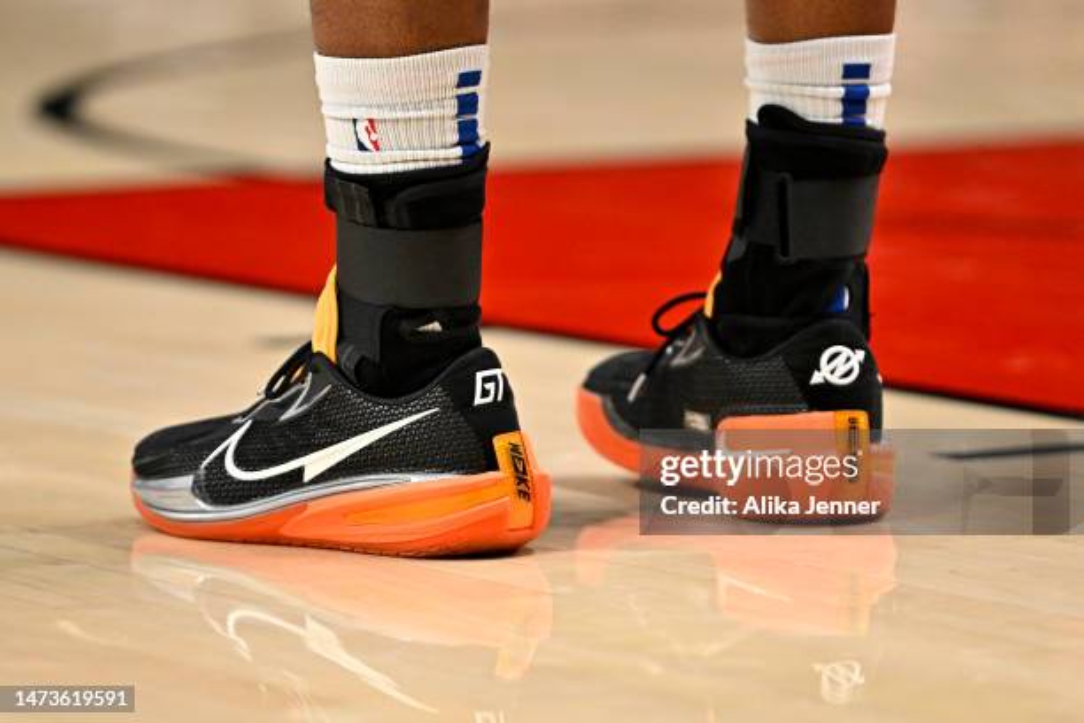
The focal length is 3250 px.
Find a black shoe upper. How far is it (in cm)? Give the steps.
Pixel: (335, 422)
Edge pixels: (133, 465), (512, 404)
Size in pixels = √((512 − 133)² + (465 − 404)²) = 384 px
Actual size ≈ 28.7 cm
Distance from the camera = focal length × actual size ÷ size in pixels = 3250 × 28.7 ÷ 384 = 242.9 cm
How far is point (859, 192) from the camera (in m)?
2.553
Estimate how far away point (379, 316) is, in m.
2.417
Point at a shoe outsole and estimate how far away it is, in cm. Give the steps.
Pixel: (399, 518)
Edge pixels: (151, 525), (548, 507)
Size in pixels = √((548 − 151)² + (525 − 507)²) = 397 px
Actual size ≈ 29.2 cm
Distance from the camera = focal length × actual size ÷ size in pixels = 3250 × 29.2 ÷ 397 = 239.0 cm
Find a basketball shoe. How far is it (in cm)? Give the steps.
Pixel: (351, 461)
Edge pixels: (135, 468), (532, 458)
Size in pixels = √((532 − 135)² + (468 − 458)²) = 397 px
Actual size ≈ 29.5 cm
Distance from the camera = focal length × actual size ÷ size in pixels = 3250 × 29.5 ÷ 397 = 241.5 cm
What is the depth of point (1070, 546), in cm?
242.0
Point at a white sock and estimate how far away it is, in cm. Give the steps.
Pixel: (402, 108)
Edge pixels: (325, 119), (484, 98)
Size in pixels = √((484 − 325)² + (119 − 98)²) = 160 px
Actual size ≈ 11.8 cm
Distance from the camera = focal length × actual size ÷ size in pixels = 3250 × 11.8 ÷ 160 = 239.7 cm
